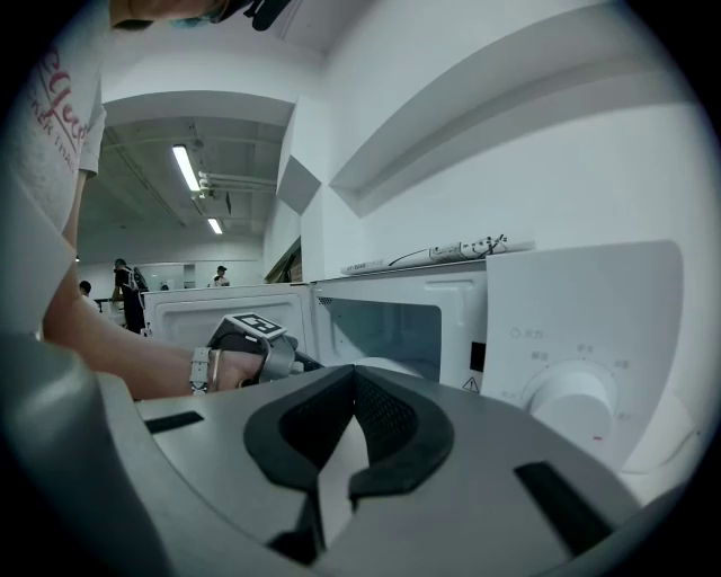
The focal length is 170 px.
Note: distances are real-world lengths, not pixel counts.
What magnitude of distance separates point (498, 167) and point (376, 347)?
22.81 inches

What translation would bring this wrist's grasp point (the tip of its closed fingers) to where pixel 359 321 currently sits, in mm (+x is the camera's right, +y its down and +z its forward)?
(6, 46, 343)

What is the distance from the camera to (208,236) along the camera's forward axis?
4.49 metres

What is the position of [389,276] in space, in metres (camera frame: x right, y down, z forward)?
(0.030, -0.009, 0.177)

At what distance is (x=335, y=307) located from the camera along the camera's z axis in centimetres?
39.1

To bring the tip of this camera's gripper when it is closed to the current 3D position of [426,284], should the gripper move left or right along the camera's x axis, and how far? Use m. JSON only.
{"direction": "right", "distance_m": 0.064}

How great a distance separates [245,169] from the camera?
248.0 centimetres

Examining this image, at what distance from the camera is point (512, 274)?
6.6 cm

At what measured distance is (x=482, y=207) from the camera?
35.9cm

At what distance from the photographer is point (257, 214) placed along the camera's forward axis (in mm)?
4055

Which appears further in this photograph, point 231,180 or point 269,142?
point 231,180

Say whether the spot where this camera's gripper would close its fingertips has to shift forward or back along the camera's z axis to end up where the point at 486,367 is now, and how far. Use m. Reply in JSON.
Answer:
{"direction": "back", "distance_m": 0.026}

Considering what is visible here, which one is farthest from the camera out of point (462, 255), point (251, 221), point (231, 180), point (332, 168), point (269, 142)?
point (251, 221)

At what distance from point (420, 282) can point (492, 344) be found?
0.08m

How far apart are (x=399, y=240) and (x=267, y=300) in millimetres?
487

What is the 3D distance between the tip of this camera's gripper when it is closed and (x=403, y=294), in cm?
8.6

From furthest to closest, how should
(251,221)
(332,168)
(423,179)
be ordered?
(251,221), (332,168), (423,179)

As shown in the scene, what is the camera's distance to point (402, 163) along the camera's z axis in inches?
21.96

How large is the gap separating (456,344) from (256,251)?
6465 mm

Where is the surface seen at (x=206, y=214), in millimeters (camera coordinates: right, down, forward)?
(-3641, -1667, 3058)

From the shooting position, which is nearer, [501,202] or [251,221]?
[501,202]

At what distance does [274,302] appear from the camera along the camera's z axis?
322 millimetres

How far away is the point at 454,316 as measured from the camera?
4.76 inches

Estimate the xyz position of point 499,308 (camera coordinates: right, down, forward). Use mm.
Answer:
(72, 12, 73)

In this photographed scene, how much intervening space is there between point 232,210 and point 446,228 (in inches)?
199.67

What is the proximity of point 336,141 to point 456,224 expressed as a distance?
2.215 feet

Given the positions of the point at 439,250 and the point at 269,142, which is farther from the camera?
the point at 269,142
